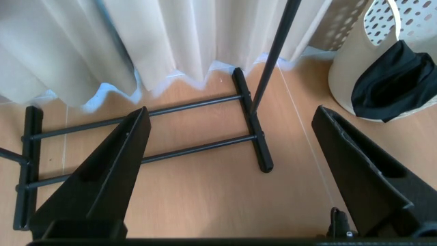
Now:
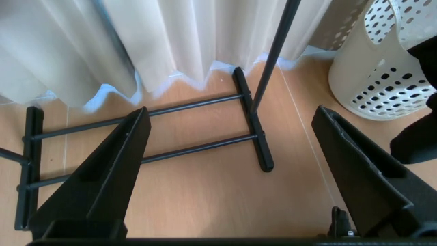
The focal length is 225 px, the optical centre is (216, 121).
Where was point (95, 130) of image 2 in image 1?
[94, 129]
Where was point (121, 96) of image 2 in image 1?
[122, 96]
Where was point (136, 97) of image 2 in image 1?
[136, 96]
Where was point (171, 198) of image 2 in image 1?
[171, 198]
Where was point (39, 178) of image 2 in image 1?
[38, 177]
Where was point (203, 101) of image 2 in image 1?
[203, 101]
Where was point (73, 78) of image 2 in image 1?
[73, 78]
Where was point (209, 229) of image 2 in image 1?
[209, 229]
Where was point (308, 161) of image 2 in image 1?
[308, 162]
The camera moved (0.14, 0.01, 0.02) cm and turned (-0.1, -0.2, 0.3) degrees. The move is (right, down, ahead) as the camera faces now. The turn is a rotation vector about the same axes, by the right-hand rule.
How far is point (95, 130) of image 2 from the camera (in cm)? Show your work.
Match in image 1: (94, 129)
Lens distortion: small
Without the rotation = (94, 129) rotated by (0.1, 0.2, -0.3) degrees = (95, 129)
Parallax in y = 129 - 130 = -1 px, too small to triangulate
Depth by eye ≈ 78.9 cm
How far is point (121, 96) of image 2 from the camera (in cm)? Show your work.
Match in image 1: (122, 96)
Lens distortion: small
Without the rotation = (122, 96) rotated by (0.1, 0.2, -0.3) degrees = (123, 96)
Parallax in x = 123 - 121 = 2 px, too small to triangulate
Depth by eye ≈ 84.3 cm
